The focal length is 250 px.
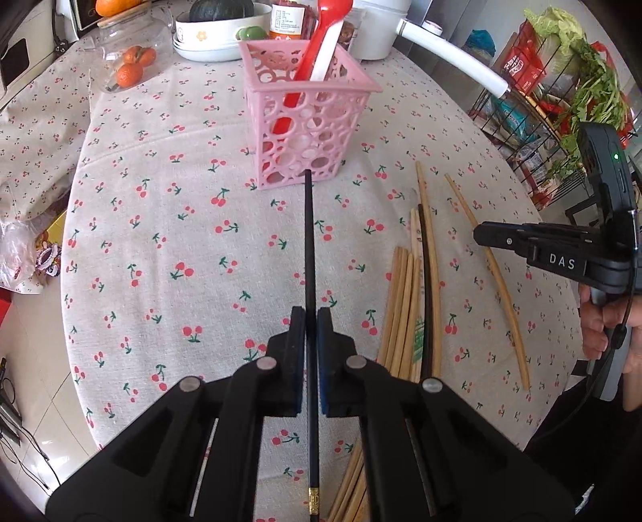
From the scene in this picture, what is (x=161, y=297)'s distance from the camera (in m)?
0.147

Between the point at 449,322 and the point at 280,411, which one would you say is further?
the point at 449,322

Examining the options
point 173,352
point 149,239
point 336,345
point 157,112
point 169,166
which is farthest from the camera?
point 157,112

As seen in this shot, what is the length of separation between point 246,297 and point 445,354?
0.158 m

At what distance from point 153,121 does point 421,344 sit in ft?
1.087

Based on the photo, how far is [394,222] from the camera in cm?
20.2

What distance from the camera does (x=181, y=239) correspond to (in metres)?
0.166

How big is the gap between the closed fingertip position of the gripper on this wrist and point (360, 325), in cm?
5.0

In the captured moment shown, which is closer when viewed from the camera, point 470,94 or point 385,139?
point 385,139

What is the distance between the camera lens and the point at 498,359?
16.3cm

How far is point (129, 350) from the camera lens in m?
0.127

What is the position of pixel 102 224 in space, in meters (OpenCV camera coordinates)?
(-0.178, -0.024, 0.155)

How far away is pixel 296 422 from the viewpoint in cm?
13.1

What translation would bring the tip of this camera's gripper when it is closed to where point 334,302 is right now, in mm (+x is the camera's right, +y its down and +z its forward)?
(17, 0, 36)

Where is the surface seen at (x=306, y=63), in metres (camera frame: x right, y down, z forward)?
(-0.003, -0.140, 0.144)

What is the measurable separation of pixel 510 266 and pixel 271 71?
301mm

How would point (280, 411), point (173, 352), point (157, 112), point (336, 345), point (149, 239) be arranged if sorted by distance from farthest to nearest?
point (157, 112)
point (149, 239)
point (173, 352)
point (336, 345)
point (280, 411)

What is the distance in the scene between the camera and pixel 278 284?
0.166 meters

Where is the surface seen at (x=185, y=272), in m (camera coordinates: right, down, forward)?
(-0.087, 0.014, 0.158)

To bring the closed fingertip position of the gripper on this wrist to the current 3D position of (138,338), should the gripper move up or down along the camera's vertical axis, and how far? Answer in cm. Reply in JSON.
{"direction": "down", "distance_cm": 2.4}

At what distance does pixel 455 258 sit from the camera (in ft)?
0.650

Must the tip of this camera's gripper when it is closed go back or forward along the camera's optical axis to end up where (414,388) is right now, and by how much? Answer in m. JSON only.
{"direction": "back", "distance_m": 0.065}

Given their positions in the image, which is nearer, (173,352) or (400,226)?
(173,352)

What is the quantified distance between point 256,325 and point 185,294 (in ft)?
0.177

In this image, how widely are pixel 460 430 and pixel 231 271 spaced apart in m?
0.157

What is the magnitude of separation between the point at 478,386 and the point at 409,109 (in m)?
0.343

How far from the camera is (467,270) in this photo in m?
0.196
